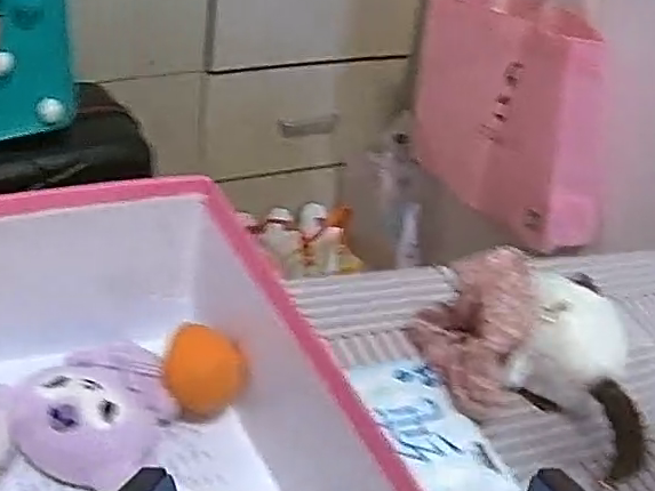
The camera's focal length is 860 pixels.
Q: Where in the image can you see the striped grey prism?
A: This image doesn't seem to have a striped grey prism in it.
Q: Where in the image do you see a pink paper bag, and how far from the camera (in centimeters)?
A: (504, 120), 104.5 centimetres
Q: At which pixel can you see a purple plush, and how far away, in centimeters?
A: (86, 420), 39.8 centimetres
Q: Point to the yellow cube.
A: I can't spot any yellow cube.
